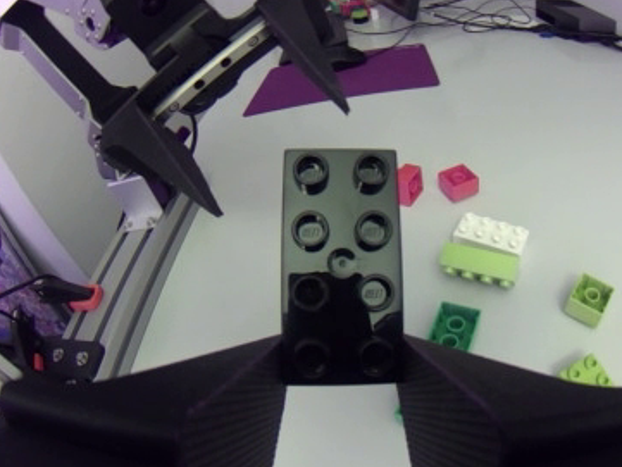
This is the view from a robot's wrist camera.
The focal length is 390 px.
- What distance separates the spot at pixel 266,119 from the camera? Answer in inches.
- The spot at pixel 266,119 sits about 25.5 in away.
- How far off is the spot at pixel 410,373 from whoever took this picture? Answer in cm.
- Maybe 9.1 cm.
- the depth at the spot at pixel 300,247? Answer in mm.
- 104 mm.
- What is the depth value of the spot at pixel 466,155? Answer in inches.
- 17.1 in, roughly.
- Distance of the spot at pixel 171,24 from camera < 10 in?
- yes
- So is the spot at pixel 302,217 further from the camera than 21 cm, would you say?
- no
